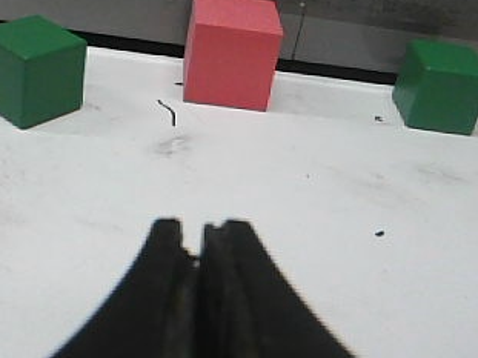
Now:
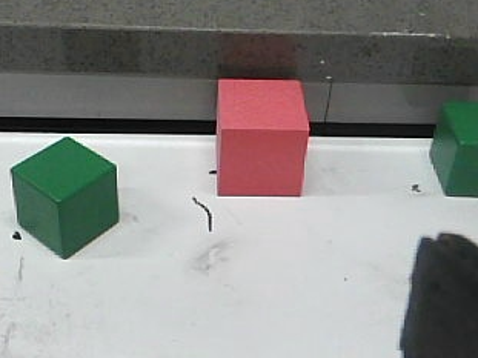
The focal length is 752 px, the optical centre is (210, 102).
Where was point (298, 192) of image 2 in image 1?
[264, 107]
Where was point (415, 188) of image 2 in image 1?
[378, 118]
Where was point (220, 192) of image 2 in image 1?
[186, 98]
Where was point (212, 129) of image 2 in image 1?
[181, 51]
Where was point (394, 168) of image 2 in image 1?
[357, 102]
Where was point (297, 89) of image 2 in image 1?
[272, 6]
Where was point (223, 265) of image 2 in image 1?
[186, 152]
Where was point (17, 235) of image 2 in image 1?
out of view
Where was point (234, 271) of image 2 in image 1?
[196, 158]
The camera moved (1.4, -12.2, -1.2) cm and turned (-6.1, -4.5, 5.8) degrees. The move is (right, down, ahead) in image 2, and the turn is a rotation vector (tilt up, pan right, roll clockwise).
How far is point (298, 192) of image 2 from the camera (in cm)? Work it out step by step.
Match in image 1: (264, 107)
Lens distortion: small
With the camera's turn undone = (264, 107) rotated by (6.1, 4.5, -5.8) degrees = (320, 18)
Shift in y = 18 - 192 = -174 px
Pixels from centre = 18 - 102 = -84 px
Depth = (focal length * move down - pixels from centre * move ahead) / shift = (752 * (-12.2) - (-84) * (-1.2)) / (-174) = (-9174.4 - 100.8) / (-174) = -9275.2 / (-174) = 53.3 cm
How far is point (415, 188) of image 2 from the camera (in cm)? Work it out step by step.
Match in image 1: (378, 118)
Lens distortion: small
With the camera's turn undone = (378, 118) rotated by (6.1, 4.5, -5.8) degrees = (439, 17)
Shift in y = 17 - 188 = -171 px
Pixels from centre = 17 - 102 = -85 px
Depth = (focal length * move down - pixels from centre * move ahead) / shift = (752 * (-12.2) - (-85) * (-1.2)) / (-171) = (-9174.4 - 102) / (-171) = -9276.4 / (-171) = 54.2 cm
